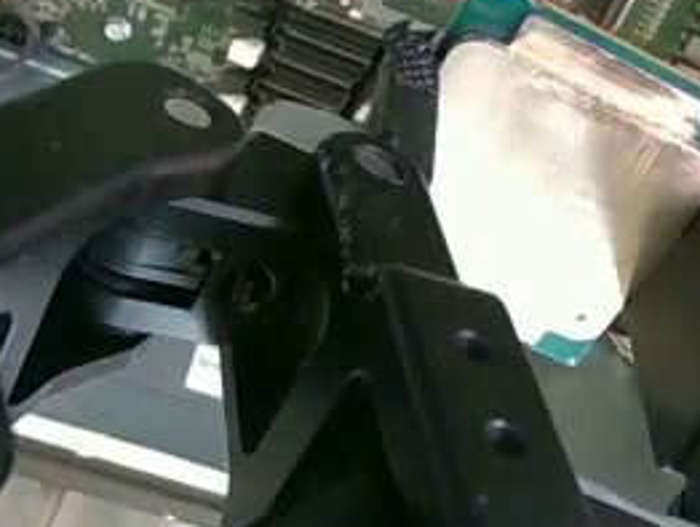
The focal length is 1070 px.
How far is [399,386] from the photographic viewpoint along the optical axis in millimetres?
81

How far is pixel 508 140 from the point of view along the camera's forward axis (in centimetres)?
14.1

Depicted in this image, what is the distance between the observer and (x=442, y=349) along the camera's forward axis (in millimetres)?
83

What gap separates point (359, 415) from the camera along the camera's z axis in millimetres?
86

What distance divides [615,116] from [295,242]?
0.178ft

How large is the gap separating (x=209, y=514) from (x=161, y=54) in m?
0.161

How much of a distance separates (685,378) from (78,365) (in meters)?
0.070

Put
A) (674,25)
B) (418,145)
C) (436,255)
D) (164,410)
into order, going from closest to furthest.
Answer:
(436,255), (418,145), (164,410), (674,25)

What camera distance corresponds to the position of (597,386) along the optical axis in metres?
0.325

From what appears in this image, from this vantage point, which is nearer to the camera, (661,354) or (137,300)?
(137,300)

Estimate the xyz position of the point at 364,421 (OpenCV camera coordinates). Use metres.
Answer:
(0.001, 0.012, 0.085)

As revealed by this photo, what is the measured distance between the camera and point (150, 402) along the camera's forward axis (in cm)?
25.0

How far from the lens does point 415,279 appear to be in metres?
0.091

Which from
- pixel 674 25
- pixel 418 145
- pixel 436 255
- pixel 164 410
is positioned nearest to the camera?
pixel 436 255

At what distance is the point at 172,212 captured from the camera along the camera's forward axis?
102 mm

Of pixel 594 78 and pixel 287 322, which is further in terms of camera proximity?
pixel 594 78

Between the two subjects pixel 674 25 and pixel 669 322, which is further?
pixel 674 25

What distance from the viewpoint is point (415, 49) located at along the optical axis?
5.45 inches

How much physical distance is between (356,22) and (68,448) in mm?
158

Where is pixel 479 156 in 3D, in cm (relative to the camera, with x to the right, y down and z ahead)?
(1.8, -1.4, 14.2)

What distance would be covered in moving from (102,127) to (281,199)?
0.067ft

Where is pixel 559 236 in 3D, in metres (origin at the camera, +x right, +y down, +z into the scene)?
(0.029, -0.004, 0.144)
